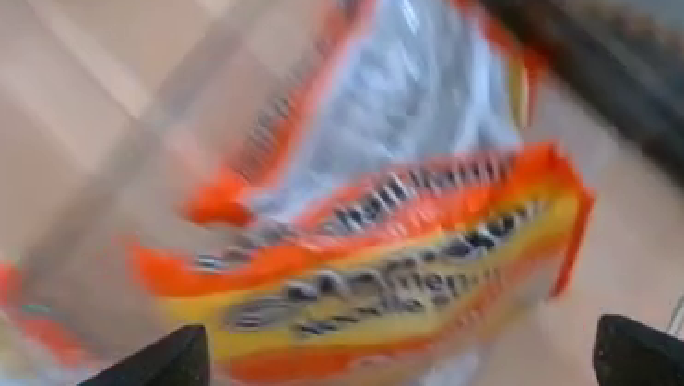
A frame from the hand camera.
**Question:** left or right of the gripper, the packet at (x=413, y=87)?
**Answer:** Right.

**Question:** Find the gripper-frame vertical offset from the pointing axis to the packet at (x=413, y=87).
**Answer:** Up: 35 mm.

**Question:** How much more must the gripper move forward for its fingers to be level with the packet at (x=413, y=87)?
**Answer:** 130 mm.

